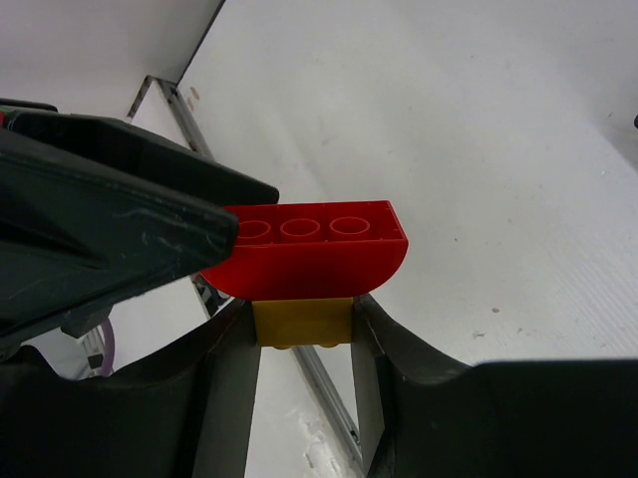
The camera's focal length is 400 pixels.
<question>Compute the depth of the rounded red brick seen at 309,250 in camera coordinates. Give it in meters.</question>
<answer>0.114</answer>
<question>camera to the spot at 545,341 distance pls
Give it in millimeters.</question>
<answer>319</answer>
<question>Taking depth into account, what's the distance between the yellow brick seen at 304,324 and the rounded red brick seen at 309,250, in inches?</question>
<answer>1.3</answer>
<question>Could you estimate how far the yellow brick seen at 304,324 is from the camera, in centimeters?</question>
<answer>13.3</answer>
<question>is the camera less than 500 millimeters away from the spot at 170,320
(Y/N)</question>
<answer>N</answer>
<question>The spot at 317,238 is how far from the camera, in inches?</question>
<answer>4.8</answer>
